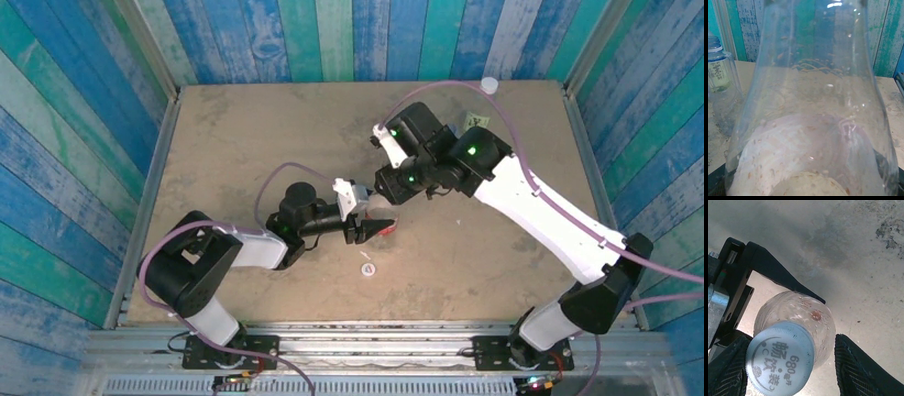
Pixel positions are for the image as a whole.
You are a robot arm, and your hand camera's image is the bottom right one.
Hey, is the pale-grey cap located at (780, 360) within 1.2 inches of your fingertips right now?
yes
